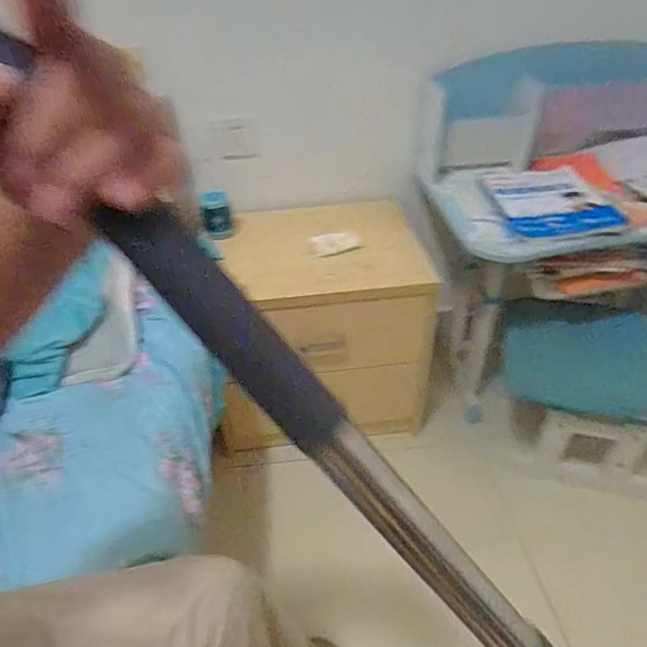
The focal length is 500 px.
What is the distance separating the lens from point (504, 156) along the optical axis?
1200mm

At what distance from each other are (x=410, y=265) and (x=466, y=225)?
0.467 feet

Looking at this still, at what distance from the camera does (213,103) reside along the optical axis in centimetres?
114.5

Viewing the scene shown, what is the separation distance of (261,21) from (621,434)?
1217 mm

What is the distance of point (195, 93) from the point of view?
3.713ft

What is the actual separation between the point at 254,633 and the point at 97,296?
0.578m

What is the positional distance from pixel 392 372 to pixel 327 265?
11.23 inches

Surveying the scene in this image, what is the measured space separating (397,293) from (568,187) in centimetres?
42.8

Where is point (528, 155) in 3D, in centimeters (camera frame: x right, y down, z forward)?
(47.5, -38.8, 119.9)

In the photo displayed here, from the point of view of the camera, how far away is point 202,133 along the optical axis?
1.162 meters

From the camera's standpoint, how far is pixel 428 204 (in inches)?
45.68

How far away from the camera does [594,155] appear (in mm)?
1191

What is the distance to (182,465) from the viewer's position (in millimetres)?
722

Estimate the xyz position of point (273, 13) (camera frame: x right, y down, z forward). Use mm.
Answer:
(-116, -713, 1185)

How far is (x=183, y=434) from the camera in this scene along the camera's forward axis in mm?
745

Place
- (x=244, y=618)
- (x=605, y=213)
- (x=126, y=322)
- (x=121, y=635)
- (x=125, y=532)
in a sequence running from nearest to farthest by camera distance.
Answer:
(x=121, y=635) → (x=244, y=618) → (x=125, y=532) → (x=126, y=322) → (x=605, y=213)

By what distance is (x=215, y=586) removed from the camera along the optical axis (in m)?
0.492

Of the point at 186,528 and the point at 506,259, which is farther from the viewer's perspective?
the point at 506,259

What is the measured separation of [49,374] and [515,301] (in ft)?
3.259

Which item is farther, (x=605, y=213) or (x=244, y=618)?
(x=605, y=213)

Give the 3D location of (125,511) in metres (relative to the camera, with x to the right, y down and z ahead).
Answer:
(-0.271, 0.259, 0.672)

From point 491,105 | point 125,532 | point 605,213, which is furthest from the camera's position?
point 491,105

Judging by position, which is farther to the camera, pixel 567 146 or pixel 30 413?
pixel 567 146
